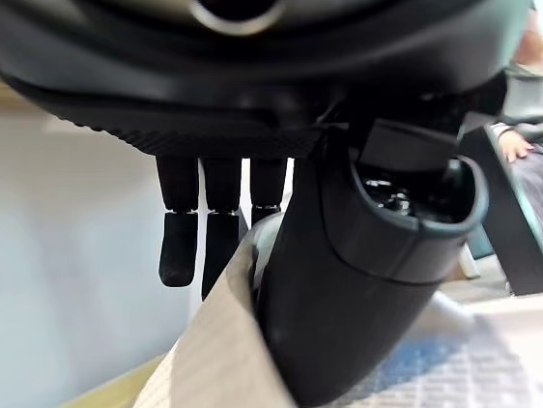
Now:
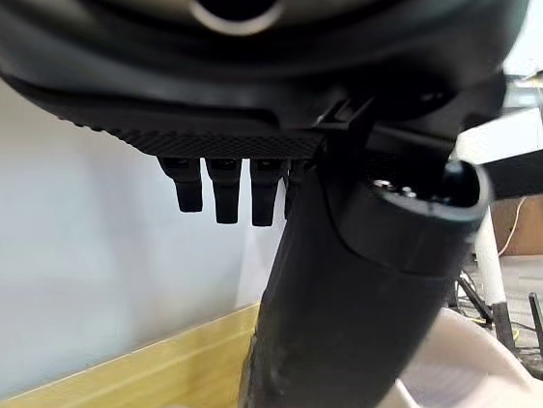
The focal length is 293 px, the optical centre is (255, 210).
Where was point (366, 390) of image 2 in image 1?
on the gripper
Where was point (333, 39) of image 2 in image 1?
on the gripper
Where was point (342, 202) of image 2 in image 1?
on the gripper
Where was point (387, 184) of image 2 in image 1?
on the gripper
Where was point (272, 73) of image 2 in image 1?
on the gripper
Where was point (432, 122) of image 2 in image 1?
on the gripper
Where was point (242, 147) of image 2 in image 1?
on the gripper
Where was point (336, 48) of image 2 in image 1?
on the gripper
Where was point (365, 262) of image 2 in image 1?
on the gripper
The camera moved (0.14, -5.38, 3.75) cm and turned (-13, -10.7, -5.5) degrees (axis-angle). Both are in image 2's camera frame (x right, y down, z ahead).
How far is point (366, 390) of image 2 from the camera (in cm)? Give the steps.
Same point in image 1: it moves with the camera, so can't triangulate
Depth by eye ~ 7.5 cm
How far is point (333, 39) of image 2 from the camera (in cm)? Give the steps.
Same point in image 1: it moves with the camera, so can't triangulate
Depth by eye ~ 4.4 cm
